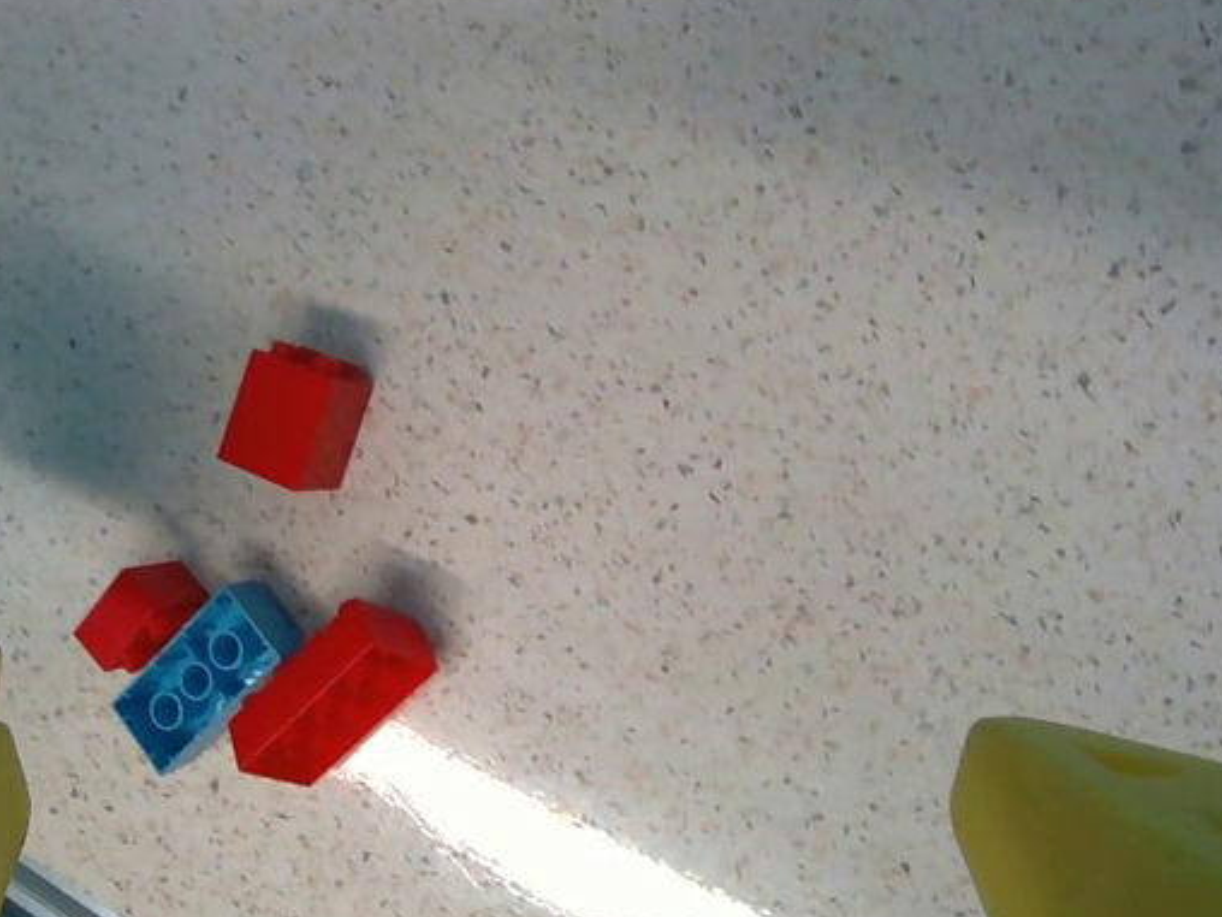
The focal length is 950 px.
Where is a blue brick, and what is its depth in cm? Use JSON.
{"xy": [193, 684], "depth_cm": 31.7}
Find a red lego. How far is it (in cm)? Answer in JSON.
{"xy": [359, 670], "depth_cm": 29.0}
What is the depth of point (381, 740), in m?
0.317
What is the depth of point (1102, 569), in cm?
25.2
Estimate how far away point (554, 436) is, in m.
0.303
